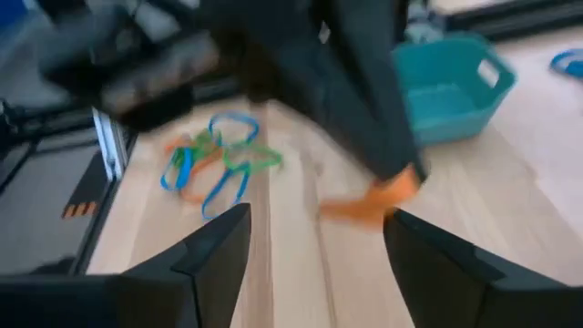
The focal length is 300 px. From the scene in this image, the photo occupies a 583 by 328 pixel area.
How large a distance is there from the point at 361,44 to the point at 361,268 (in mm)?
188

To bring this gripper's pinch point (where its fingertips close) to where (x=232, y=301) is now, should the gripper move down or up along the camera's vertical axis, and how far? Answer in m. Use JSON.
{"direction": "down", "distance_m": 0.019}

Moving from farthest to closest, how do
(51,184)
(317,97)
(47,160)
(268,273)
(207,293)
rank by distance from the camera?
(47,160)
(51,184)
(268,273)
(317,97)
(207,293)

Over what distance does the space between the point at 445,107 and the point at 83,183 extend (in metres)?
1.881

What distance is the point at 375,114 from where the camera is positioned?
0.301 ft

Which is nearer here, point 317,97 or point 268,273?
point 317,97

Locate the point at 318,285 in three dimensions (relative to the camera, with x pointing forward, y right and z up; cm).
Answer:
(23.2, 2.0, -9.4)

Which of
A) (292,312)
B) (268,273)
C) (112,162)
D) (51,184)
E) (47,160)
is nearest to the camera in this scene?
(292,312)

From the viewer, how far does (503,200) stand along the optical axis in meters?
0.247

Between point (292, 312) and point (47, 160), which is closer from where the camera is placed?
point (292, 312)

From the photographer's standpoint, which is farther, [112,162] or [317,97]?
[112,162]

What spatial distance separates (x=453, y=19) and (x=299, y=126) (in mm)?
262

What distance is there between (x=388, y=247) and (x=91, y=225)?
0.334m

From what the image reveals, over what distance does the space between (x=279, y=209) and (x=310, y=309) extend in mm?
96

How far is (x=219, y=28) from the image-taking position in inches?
3.63

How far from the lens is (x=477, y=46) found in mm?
293

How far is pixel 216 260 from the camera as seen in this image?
0.066 metres

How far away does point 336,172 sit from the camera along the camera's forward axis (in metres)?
0.301

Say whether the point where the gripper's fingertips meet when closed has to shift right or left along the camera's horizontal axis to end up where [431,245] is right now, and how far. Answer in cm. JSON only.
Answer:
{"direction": "right", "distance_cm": 2.6}

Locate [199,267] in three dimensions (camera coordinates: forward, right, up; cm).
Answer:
(6.1, -1.9, -2.1)

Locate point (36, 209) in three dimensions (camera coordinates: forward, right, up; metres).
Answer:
(1.574, -1.373, -0.232)

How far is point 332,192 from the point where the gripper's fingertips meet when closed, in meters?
0.179

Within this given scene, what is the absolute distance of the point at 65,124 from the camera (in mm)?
443

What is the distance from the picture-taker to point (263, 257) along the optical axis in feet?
0.843

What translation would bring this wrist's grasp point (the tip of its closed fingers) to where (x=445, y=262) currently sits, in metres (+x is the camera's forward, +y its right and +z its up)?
(-0.038, 0.026, -0.005)

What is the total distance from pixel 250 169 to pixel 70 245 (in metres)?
1.467

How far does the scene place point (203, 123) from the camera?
397mm
